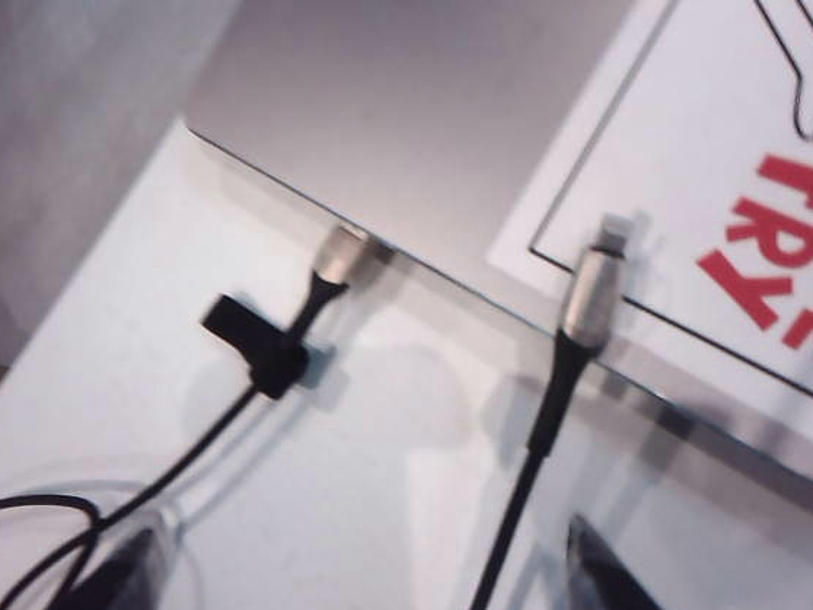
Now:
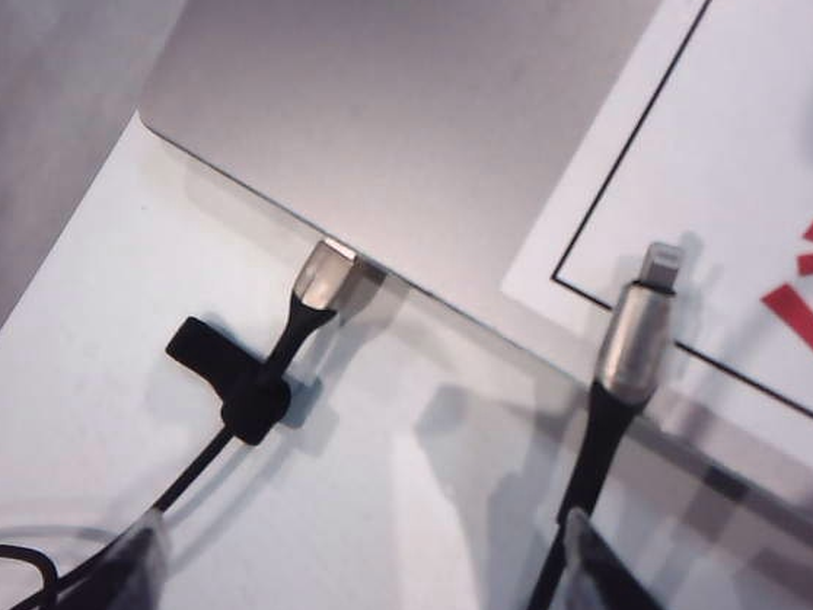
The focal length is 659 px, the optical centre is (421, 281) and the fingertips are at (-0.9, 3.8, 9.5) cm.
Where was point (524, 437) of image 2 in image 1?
[508, 392]
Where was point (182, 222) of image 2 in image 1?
[217, 213]
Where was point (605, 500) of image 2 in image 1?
[571, 438]
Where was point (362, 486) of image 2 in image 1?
[368, 437]
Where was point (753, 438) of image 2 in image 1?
[688, 375]
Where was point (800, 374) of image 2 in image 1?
[725, 322]
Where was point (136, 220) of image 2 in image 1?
[176, 213]
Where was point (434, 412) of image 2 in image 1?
[432, 371]
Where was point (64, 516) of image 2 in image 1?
[107, 471]
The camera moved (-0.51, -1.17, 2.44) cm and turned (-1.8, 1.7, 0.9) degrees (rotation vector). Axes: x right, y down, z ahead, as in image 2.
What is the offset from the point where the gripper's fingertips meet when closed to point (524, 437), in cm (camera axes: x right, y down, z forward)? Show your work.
Same point in image 1: (508, 392)
Lens distortion: small
With the camera's turn undone = (508, 392) rotated by (1.8, -1.7, -0.9) degrees = (489, 369)
Disparity in y = 369 - 437 = -68 px
Pixels from centre = 369 - 281 = 88 px
Depth = (focal length * move down - pixels from centre * move ahead) / disparity = (659 * (-1.17) - 88 * 2.44) / (-68) = (-771.03 - 214.72) / (-68) = -985.75 / (-68) = 14.5 cm
Right of the camera = (x - centre x) * depth / focal length = (524 - 421) * 14.5 / 659 = 2.3 cm
Down from the camera = (y - centre y) * depth / focal length = (437 - 281) * 14.5 / 659 = 3.4 cm
Offset = (right, down, depth) - fingertips = (2.3, 3.4, 14.5) - (-0.9, 3.8, 9.5) = (3.2, -0.4, 5.0) cm
Would closing now pinch that exact spot? no
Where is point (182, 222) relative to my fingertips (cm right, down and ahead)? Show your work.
Same point in image 1: (217, 213)
Lens distortion: small
With the camera's turn undone = (217, 213) rotated by (1.8, -1.7, -0.9) degrees = (193, 195)
Disparity in y = 195 - 222 = -27 px
Pixels from centre = 195 - 281 = -86 px
Depth = (focal length * move down - pixels from centre * move ahead) / disparity = (659 * (-1.17) - (-86) * 2.44) / (-27) = (-771.03 - (-209.84)) / (-27) = -561.19 / (-27) = 20.8 cm
Right of the camera = (x - centre x) * depth / focal length = (182 - 421) * 20.8 / 659 = -7.5 cm
Down from the camera = (y - centre y) * depth / focal length = (222 - 281) * 20.8 / 659 = -1.9 cm
Offset = (right, down, depth) - fingertips = (-7.5, -1.9, 20.8) - (-0.9, 3.8, 9.5) = (-6.6, -5.7, 11.3) cm
Would closing now pinch that exact spot? no
